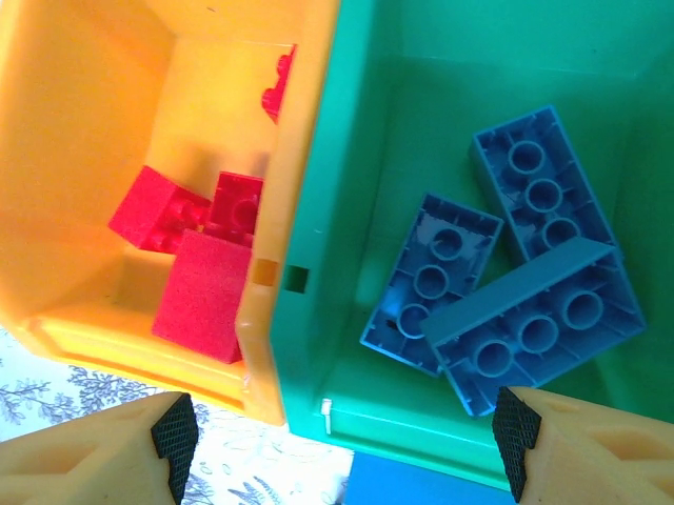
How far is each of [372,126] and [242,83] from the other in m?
0.09

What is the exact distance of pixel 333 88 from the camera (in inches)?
4.50

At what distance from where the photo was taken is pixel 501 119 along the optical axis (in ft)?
0.59

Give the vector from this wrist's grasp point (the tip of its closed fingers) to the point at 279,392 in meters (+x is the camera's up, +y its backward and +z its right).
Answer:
(-0.010, -0.038, -0.021)

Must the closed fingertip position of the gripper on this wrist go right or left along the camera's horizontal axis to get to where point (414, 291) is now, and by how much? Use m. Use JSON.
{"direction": "right", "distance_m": 0.028}

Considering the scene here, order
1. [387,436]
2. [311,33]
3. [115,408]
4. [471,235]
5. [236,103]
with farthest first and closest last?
1. [236,103]
2. [471,235]
3. [387,436]
4. [311,33]
5. [115,408]

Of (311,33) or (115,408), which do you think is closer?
(115,408)

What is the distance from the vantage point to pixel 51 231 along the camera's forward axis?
0.17 metres

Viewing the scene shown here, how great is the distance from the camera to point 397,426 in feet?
0.44

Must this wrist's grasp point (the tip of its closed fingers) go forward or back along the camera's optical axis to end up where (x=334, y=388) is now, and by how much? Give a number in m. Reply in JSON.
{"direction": "forward", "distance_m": 0.048}

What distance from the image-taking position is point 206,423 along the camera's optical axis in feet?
0.63

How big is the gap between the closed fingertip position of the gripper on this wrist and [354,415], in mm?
47

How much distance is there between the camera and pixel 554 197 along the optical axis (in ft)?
0.51

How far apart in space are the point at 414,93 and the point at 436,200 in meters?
0.06

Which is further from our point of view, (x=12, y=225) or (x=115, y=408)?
(x=12, y=225)

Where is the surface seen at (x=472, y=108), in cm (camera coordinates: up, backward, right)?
(6.4, -18.2, 5.9)

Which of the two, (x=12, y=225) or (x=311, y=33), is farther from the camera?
(x=12, y=225)

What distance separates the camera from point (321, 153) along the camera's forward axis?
0.370ft

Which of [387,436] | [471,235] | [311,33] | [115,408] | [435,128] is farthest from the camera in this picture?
[435,128]

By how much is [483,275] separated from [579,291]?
0.149 ft

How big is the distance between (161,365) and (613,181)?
0.643ft

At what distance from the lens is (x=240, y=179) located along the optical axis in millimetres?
176

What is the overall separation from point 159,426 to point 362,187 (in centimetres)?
10.1

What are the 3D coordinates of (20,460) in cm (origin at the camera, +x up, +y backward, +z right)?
(-3.2, -6.3, -5.0)

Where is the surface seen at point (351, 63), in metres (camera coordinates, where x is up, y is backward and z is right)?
(0.053, -0.114, 0.003)

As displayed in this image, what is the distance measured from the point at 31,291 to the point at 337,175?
0.14 meters

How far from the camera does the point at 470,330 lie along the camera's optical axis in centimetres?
13.4
